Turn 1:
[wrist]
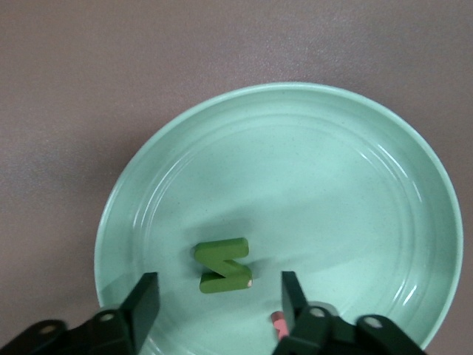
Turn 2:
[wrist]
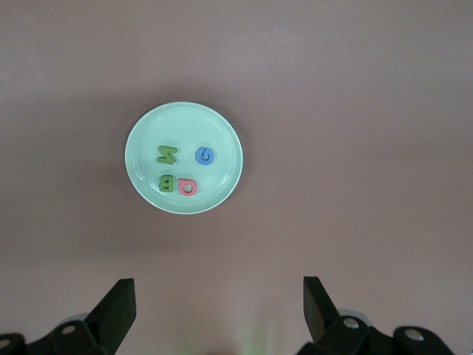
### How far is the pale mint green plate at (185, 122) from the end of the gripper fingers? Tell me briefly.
About 36.5 cm straight-line.

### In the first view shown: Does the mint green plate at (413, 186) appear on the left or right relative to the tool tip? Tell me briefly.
That's right.

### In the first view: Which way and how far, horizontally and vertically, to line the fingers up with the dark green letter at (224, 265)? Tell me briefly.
0.3 cm right and 0.8 cm up to line up with the dark green letter at (224, 265).

